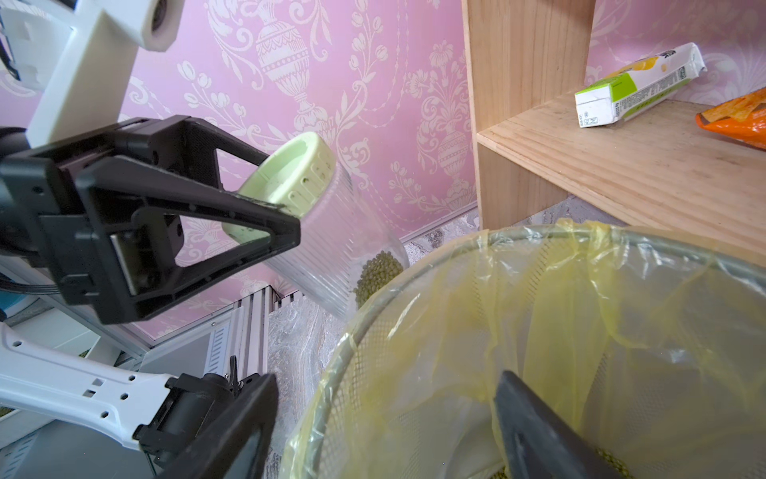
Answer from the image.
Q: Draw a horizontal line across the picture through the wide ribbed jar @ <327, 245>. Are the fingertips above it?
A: No.
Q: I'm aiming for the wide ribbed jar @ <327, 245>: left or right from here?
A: Left.
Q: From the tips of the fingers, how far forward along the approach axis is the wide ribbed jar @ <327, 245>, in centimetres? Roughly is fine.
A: 9 centimetres.
